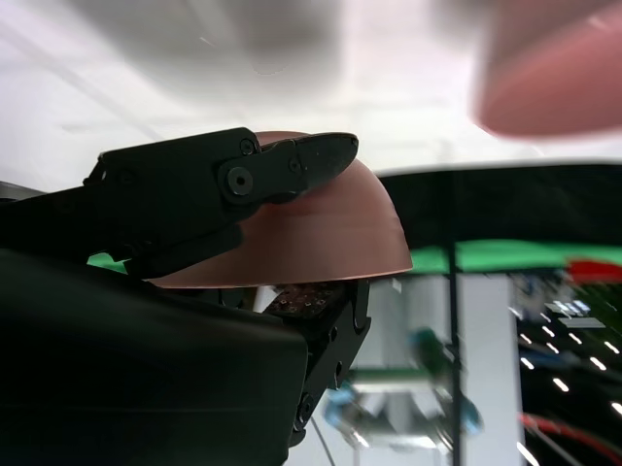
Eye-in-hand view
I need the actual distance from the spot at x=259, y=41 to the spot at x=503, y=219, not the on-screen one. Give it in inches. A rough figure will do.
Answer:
Going straight from the spot at x=259, y=41 to the spot at x=503, y=219 covers 26 in.
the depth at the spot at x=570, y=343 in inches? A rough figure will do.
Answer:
The spot at x=570, y=343 has a depth from the camera of 151 in.
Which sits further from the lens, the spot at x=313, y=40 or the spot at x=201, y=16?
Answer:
Checking the spot at x=201, y=16 against the spot at x=313, y=40, the farther from the camera turns out to be the spot at x=313, y=40.
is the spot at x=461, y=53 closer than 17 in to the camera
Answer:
Yes
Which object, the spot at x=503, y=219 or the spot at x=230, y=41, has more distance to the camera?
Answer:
Measured from the camera, the farther of the spot at x=503, y=219 and the spot at x=230, y=41 is the spot at x=503, y=219.
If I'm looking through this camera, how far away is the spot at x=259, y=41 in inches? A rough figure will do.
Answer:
The spot at x=259, y=41 has a depth from the camera of 7 in.
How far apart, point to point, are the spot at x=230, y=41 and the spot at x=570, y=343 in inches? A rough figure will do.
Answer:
The distance of the spot at x=230, y=41 from the spot at x=570, y=343 is about 183 in.
